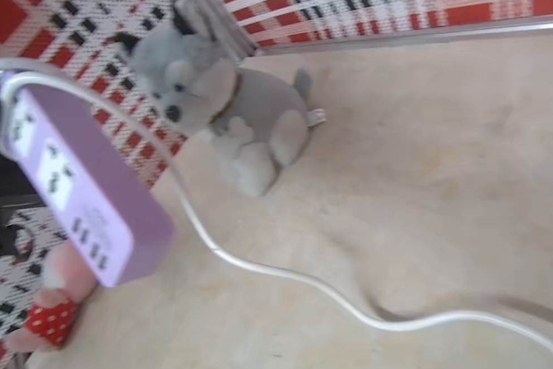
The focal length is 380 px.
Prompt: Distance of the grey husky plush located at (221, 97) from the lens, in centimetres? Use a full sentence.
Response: From the lens, the grey husky plush located at (221, 97) is about 44.7 centimeters away.

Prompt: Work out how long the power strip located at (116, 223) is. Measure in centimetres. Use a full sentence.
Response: Judging from the image, the power strip located at (116, 223) is about 14.1 centimeters long.

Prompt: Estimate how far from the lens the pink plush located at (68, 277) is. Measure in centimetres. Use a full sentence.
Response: The pink plush located at (68, 277) has a depth from the camera of 63.0 centimeters.

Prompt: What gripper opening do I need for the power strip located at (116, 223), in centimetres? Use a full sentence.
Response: For the power strip located at (116, 223), the width is 5.8 centimeters.

